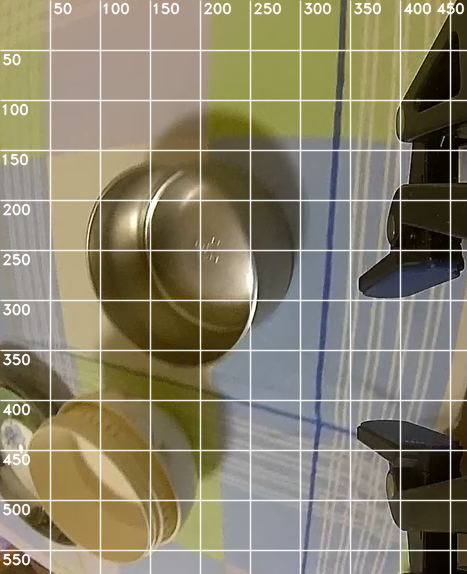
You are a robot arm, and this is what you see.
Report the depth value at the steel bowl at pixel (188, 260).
Roughly 11.8 inches.
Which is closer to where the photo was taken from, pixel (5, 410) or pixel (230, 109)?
Pixel (230, 109) is nearer the lens.
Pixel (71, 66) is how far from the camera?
Looks like 12.1 inches.
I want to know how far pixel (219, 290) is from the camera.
Pixel (219, 290) sits about 11.6 inches away.
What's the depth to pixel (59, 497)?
Somewhere near 13.1 inches.
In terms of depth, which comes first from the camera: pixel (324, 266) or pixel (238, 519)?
The closer one is pixel (324, 266).
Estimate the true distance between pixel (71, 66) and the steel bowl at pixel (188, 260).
Looks like 6.6 inches.
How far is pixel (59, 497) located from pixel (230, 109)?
I'd say 11.8 inches.
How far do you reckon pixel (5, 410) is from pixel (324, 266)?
Approximately 15.6 inches.
